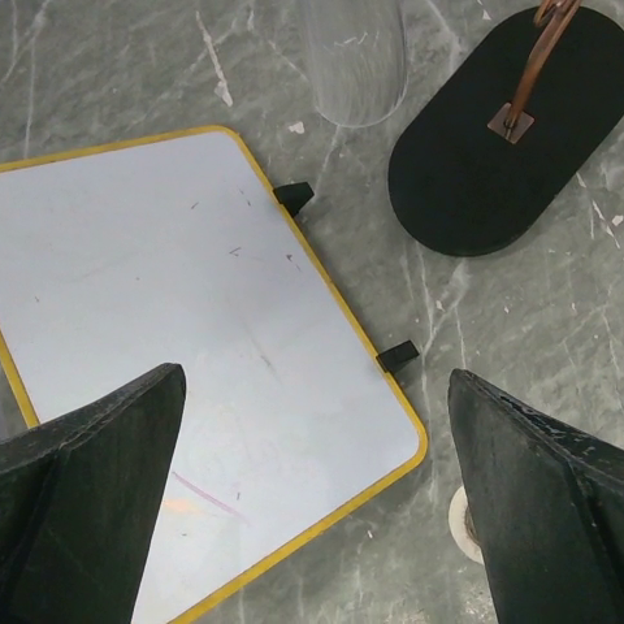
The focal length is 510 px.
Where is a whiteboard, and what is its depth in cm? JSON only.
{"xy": [122, 259], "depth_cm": 32.7}
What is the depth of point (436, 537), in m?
0.356
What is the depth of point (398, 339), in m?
0.383
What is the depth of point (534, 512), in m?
0.095
